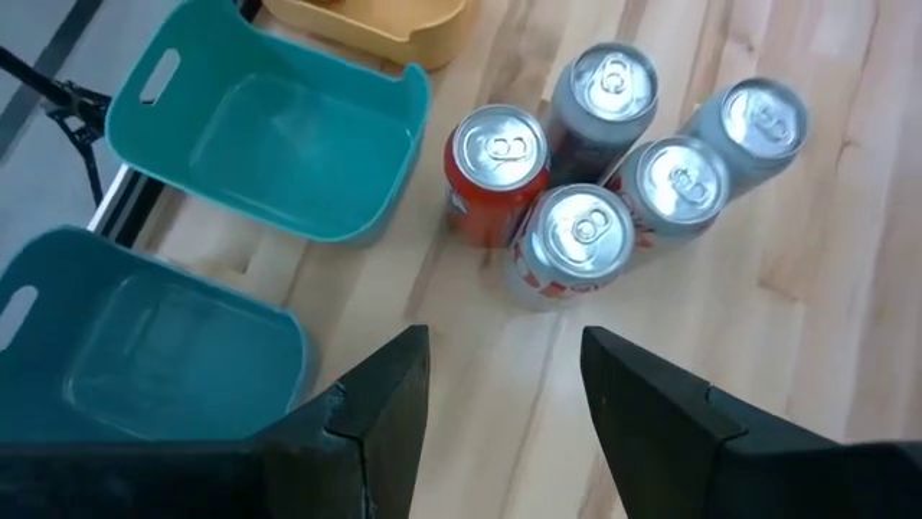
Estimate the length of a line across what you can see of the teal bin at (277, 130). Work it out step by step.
Physical size ~ 14.0 cm
Edges: (236, 210), (294, 43)
Apparent size = sqrt((294 - 236)**2 + (210 - 43)**2) = 177 px
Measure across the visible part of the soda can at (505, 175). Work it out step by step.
Physical size ~ 5.9 cm
Edges: (447, 178), (548, 173)
Apparent size = sqrt((548 - 447)**2 + (178 - 173)**2) = 101 px
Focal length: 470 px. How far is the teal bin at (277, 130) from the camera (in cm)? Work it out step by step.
Distance = focal length * physical size / apparent size = 470 * 14.0 / 177 = 37.2 cm
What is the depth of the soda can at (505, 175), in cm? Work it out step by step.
Distance = focal length * physical size / apparent size = 470 * 5.9 / 101 = 27.5 cm
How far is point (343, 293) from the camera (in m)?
0.373
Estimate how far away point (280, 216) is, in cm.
38.0
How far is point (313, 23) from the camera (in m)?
0.392
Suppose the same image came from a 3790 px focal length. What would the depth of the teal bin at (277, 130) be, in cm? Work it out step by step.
Distance = focal length * physical size / apparent size = 3790 * 14.0 / 177 = 299.8 cm
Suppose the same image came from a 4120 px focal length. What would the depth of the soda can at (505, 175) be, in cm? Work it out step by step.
Distance = focal length * physical size / apparent size = 4120 * 5.9 / 101 = 240.7 cm
